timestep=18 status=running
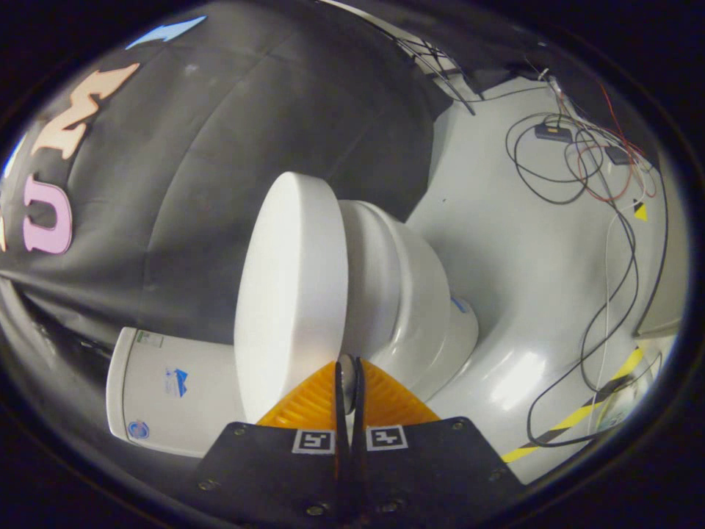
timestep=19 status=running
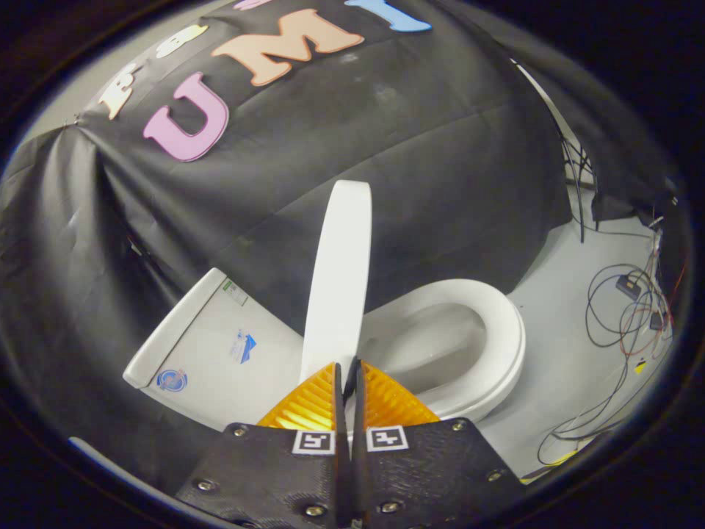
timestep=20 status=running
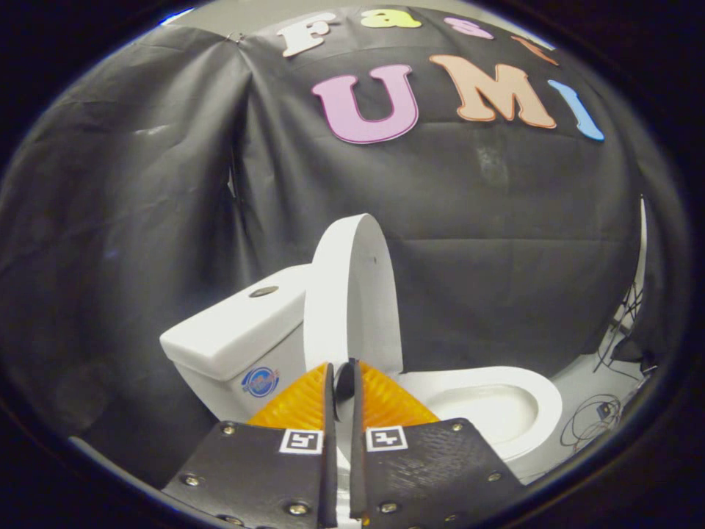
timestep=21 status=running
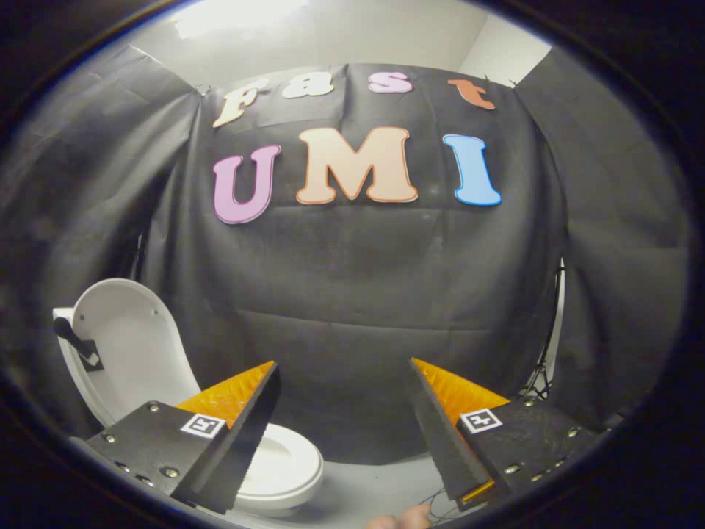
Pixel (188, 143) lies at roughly eighty-two centimetres from the camera.
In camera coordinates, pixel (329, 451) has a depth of fifty-eight centimetres.
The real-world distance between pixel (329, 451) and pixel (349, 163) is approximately one hundred eleven centimetres.
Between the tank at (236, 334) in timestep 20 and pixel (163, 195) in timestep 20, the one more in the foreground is the tank at (236, 334) in timestep 20.
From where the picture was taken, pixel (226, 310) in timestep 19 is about forty-three centimetres away.
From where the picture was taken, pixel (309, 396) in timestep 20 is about ten centimetres away.
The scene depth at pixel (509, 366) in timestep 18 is thirty-four centimetres.
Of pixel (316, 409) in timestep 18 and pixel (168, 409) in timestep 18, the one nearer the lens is pixel (316, 409) in timestep 18.
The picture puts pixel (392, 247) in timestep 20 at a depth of seventy centimetres.
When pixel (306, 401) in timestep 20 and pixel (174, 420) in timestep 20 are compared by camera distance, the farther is pixel (174, 420) in timestep 20.
